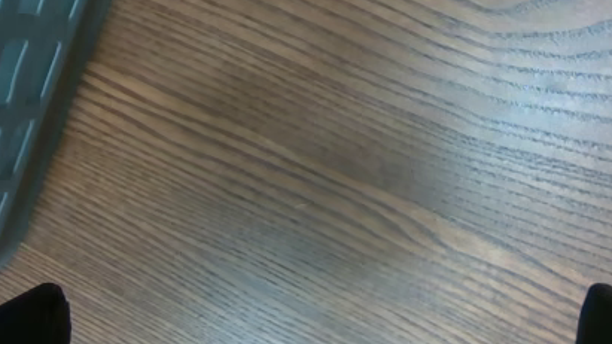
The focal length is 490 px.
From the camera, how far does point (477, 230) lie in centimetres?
23.9

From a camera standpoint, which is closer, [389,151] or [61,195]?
[389,151]

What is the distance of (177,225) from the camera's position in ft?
0.859

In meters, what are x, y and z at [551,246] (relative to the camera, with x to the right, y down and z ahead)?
(0.120, 0.036, 0.235)

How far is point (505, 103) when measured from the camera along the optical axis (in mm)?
226

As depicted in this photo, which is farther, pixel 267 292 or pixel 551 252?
pixel 267 292

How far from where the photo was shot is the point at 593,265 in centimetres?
23.3

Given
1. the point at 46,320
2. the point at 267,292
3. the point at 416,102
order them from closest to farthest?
the point at 46,320 → the point at 416,102 → the point at 267,292

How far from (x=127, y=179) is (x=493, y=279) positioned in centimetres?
19.6

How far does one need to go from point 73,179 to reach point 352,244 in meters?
0.155

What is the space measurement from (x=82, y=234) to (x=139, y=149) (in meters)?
0.060

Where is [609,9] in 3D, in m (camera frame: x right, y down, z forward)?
(0.138, -0.074, 0.211)

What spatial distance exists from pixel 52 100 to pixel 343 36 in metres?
0.147

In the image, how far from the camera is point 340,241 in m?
0.250

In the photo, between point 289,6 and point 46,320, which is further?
point 289,6

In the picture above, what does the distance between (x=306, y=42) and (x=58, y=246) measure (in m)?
0.178

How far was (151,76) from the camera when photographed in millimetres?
249

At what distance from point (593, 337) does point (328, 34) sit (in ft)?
0.592

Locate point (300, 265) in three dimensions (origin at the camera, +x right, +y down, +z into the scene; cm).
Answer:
(-0.3, 4.8, 25.5)

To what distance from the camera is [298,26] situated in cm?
23.3

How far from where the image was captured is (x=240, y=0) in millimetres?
235

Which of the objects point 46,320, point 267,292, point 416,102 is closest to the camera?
point 46,320

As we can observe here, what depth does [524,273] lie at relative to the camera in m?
0.239
